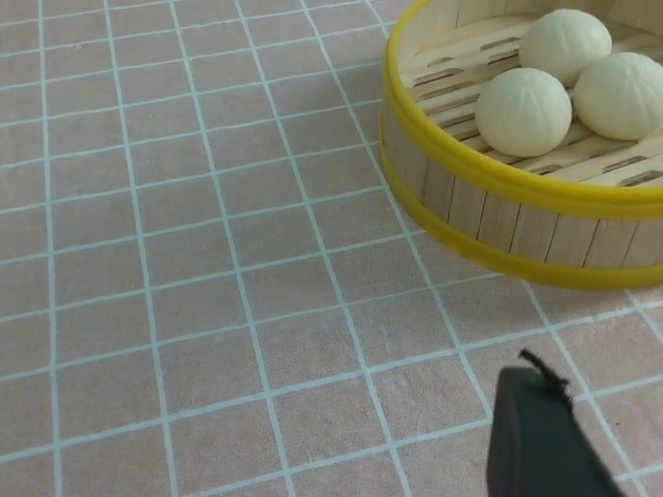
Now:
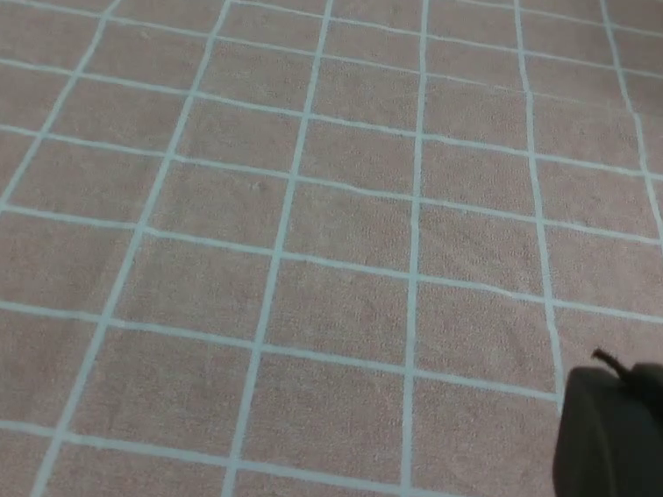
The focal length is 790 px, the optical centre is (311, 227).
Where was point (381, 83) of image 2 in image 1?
[117, 369]
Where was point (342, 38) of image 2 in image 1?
[71, 328]
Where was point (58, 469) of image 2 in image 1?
out of view
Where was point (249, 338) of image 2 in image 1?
out of view
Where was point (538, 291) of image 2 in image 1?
out of view
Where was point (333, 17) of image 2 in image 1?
[58, 306]
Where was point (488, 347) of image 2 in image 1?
out of view
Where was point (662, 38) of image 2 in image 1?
[354, 197]
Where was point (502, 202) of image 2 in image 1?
[248, 464]
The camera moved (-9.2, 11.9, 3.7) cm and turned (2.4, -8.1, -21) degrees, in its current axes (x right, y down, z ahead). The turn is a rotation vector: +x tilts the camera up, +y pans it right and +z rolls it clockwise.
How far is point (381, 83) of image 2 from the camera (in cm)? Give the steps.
Same point in image 1: (117, 369)
Lens distortion: small
Corrected for the turn = (117, 369) rotated by (-2.4, 8.1, 21) degrees = (186, 341)
Disparity in y = 341 - 83 = 258 px
Pixels from centre = 341 - 227 = 114 px
Depth = (focal length * move down - pixels from centre * move ahead) / disparity = (790 * 11.9 - 114 * 3.7) / 258 = (9401 - 421.8) / 258 = 8979.2 / 258 = 34.8 cm
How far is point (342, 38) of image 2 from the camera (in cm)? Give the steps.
Same point in image 1: (71, 328)
Lens distortion: small
Corrected for the turn = (71, 328) rotated by (-2.4, 8.1, 21) degrees = (160, 287)
Disparity in y = 287 - 38 = 249 px
Pixels from centre = 287 - 227 = 60 px
Depth = (focal length * move down - pixels from centre * move ahead) / disparity = (790 * 11.9 - 60 * 3.7) / 249 = (9401 - 222) / 249 = 9179 / 249 = 36.9 cm
